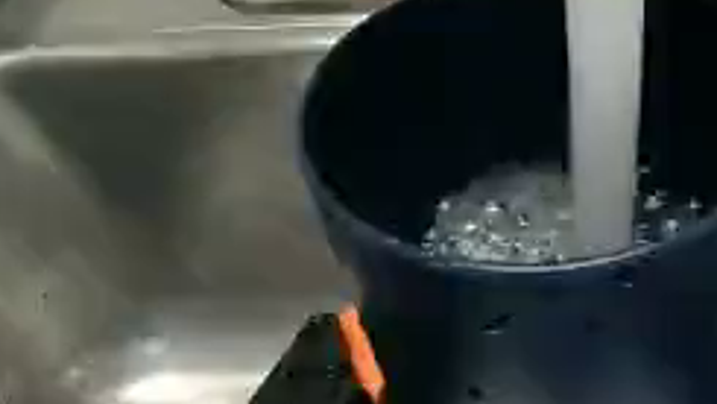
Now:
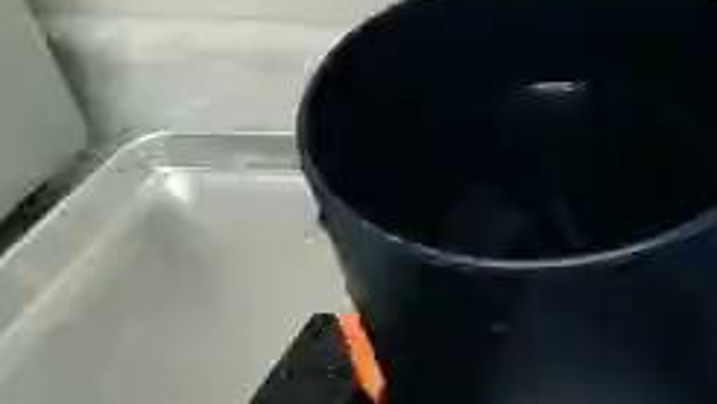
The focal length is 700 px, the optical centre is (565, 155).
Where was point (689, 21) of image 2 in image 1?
moved
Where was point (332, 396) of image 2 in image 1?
on the gripper
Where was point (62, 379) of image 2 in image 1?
out of view
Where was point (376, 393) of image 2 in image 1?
on the gripper
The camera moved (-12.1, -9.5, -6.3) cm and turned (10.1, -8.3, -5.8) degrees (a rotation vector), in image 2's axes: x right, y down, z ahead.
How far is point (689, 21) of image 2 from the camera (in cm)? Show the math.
Match in image 1: it moved, so can't triangulate
Estimated depth ≈ 11.5 cm
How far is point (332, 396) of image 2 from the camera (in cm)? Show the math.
Match in image 1: it moves with the camera, so can't triangulate
Estimated depth ≈ 12.1 cm
